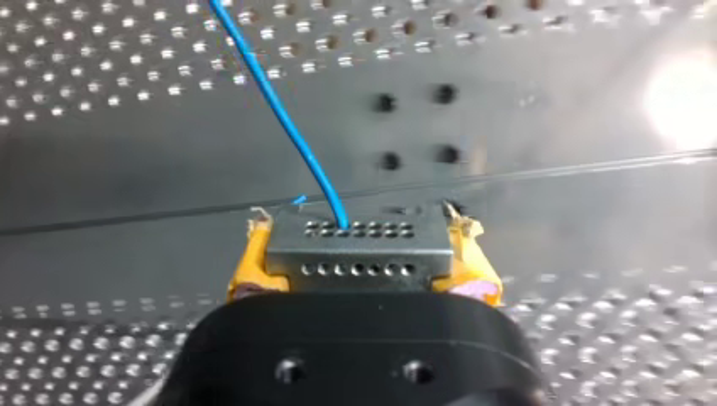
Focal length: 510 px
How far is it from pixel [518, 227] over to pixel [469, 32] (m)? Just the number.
0.10
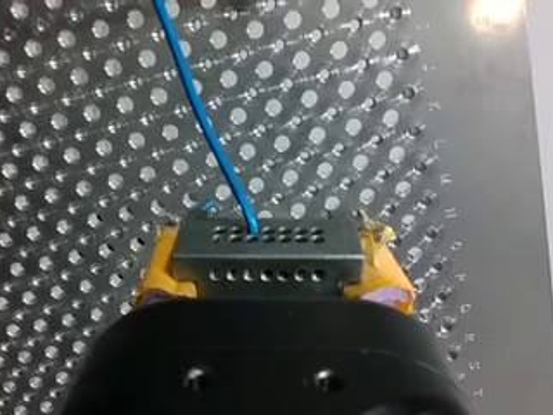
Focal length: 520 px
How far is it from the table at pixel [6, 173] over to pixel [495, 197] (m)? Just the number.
0.29
